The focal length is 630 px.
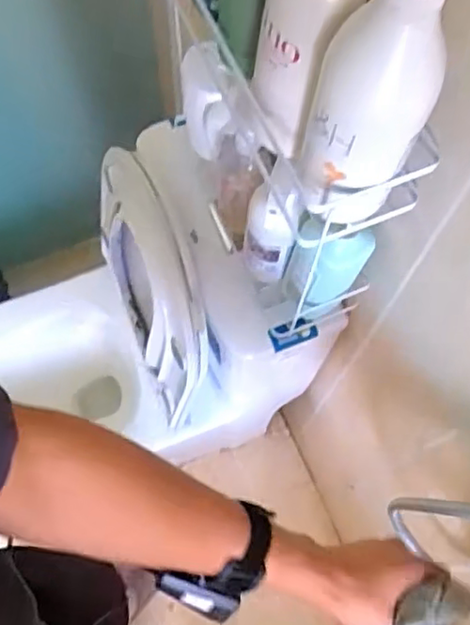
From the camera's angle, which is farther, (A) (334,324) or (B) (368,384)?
(B) (368,384)

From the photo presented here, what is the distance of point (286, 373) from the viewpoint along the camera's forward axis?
1042mm

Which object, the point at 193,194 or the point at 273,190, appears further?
the point at 193,194

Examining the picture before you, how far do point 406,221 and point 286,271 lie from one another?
16.1 centimetres

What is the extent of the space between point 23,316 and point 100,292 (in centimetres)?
16.7

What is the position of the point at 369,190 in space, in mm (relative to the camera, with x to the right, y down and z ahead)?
(100, -91, 469)

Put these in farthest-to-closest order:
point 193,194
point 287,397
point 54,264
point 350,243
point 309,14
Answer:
point 54,264, point 287,397, point 193,194, point 350,243, point 309,14

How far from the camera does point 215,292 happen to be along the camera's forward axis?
35.44 inches

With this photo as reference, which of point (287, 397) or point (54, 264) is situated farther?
point (54, 264)

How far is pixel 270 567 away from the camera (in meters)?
0.477

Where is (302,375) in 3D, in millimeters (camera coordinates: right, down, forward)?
(112, 105, 1050)

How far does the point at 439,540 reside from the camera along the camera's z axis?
0.821 metres

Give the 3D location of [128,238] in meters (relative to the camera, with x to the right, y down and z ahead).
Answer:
(-0.148, -0.102, 0.875)

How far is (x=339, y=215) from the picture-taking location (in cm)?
49.8

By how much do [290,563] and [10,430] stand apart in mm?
253

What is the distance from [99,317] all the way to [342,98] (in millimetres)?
942

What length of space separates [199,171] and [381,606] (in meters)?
0.587

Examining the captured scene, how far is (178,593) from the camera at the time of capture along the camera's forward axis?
1.621ft

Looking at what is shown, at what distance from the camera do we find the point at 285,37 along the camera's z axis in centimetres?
42.8

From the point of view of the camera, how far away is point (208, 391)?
1.102m

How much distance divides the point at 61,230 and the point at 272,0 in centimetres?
106.8

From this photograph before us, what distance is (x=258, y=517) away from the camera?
0.487 m

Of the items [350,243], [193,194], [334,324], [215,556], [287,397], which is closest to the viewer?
[215,556]
